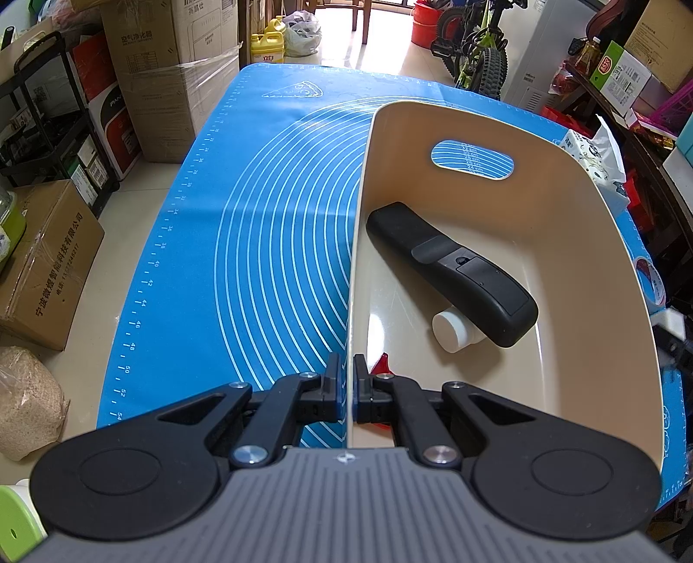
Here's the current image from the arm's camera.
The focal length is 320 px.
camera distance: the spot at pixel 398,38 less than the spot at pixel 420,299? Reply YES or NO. NO
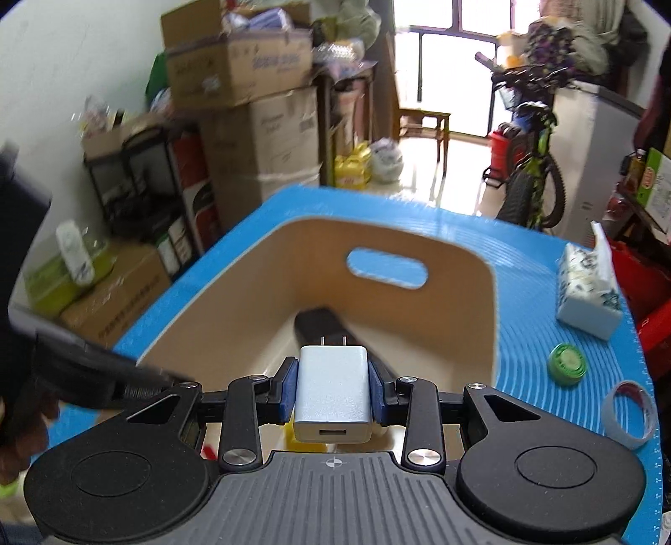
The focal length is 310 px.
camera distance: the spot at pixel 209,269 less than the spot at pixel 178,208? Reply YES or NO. YES
